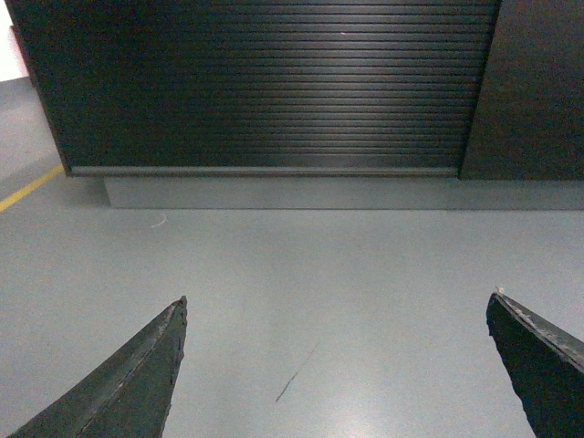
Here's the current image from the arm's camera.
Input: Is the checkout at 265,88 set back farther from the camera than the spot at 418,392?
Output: yes
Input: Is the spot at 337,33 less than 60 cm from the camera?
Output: no
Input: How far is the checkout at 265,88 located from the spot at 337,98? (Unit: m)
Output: 0.212
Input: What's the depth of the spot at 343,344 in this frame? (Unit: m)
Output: 0.809
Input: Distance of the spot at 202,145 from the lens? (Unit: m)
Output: 1.170
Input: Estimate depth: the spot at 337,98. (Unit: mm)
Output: 1086
